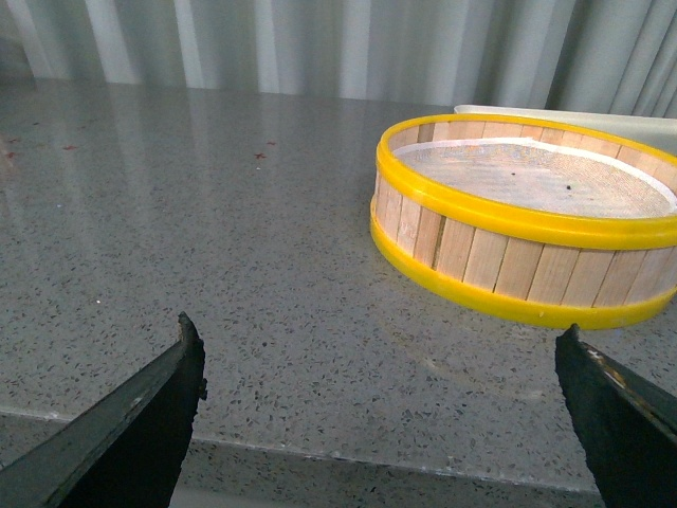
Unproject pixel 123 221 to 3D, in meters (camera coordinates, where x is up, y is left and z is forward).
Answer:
(0.029, 0.163, 0.318)

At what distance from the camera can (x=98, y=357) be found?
20.2 centimetres

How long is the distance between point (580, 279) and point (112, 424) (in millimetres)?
221

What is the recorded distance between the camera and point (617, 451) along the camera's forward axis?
80 mm

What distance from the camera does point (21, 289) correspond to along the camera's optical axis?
243 millimetres

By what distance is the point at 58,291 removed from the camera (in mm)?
243

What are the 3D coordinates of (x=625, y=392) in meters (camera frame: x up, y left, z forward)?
(-0.024, -0.053, 0.078)

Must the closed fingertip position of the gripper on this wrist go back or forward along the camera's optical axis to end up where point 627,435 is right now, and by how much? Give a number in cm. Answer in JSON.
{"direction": "back", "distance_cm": 2.4}

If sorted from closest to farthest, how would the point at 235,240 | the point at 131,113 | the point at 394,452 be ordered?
the point at 394,452
the point at 235,240
the point at 131,113

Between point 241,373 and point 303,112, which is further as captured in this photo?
point 303,112

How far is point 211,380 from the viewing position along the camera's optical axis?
0.631ft

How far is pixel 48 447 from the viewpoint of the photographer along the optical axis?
64 millimetres

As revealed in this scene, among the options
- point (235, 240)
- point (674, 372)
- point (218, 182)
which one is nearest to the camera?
point (674, 372)

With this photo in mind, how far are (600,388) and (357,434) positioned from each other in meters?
0.109

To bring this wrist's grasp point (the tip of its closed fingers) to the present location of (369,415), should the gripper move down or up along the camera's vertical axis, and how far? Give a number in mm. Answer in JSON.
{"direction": "down", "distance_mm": 45}

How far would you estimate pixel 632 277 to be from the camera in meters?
0.218

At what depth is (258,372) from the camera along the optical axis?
19.8 centimetres

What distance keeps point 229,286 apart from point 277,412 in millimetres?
97

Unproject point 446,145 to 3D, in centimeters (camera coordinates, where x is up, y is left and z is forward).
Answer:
(10.5, -10.0, 38.6)

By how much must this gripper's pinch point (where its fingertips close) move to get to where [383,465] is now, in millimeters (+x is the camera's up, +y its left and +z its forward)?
(-57, -8, 59)

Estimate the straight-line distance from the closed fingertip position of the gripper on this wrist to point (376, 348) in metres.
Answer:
0.115

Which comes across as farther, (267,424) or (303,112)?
(303,112)

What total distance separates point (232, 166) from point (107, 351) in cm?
26.4

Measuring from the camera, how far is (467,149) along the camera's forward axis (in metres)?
0.389

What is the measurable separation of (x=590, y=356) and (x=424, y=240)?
0.537 ft

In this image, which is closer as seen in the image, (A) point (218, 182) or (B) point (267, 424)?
(B) point (267, 424)

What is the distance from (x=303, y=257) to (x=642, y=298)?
20.0cm
